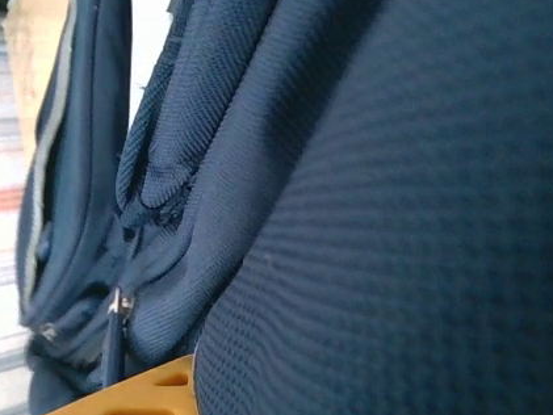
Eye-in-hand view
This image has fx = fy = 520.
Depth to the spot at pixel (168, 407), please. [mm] around 71 mm
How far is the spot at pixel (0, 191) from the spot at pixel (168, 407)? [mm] around 723 mm
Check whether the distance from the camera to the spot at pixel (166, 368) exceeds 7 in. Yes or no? no
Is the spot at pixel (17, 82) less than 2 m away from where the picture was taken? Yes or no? yes
